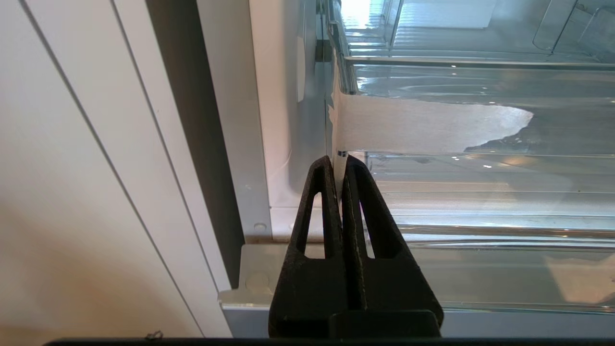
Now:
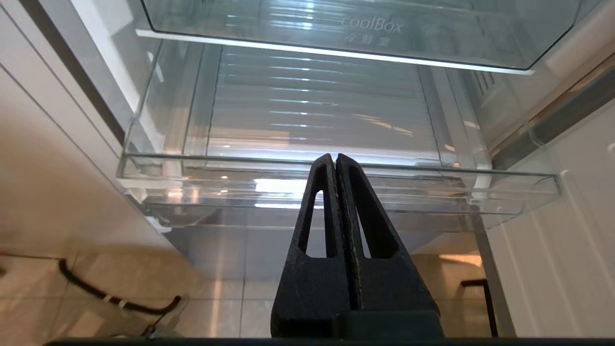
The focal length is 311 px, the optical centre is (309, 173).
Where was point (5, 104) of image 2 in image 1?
[72, 134]
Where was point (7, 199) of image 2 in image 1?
[40, 299]
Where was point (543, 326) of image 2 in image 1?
out of view
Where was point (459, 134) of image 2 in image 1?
out of view
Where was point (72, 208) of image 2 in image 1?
[119, 318]
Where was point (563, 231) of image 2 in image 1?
out of view
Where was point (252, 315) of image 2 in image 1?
out of view
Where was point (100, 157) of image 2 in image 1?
[182, 236]
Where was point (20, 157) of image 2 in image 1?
[72, 231]
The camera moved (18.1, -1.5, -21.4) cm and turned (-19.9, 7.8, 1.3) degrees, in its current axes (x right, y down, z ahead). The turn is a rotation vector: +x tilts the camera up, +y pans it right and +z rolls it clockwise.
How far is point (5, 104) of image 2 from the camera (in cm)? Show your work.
In image 1: (72, 134)
Lens distortion: small
Corrected for the turn = (72, 134) rotated by (19.9, -7.8, -1.3) degrees = (-42, 7)
Parallax in y = 7 - 104 = -97 px
Pixels from centre = 7 - 173 = -166 px
Depth = (focal length * move down - pixels from centre * move ahead) / parallax = (311 * (-1.5) - (-166) * (-21.4)) / (-97) = (-466.5 - 3552.4) / (-97) = -4018.9 / (-97) = 41.4 cm
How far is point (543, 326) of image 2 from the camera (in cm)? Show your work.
In image 1: out of view, so can't triangulate
Depth ≈ 34.8 cm
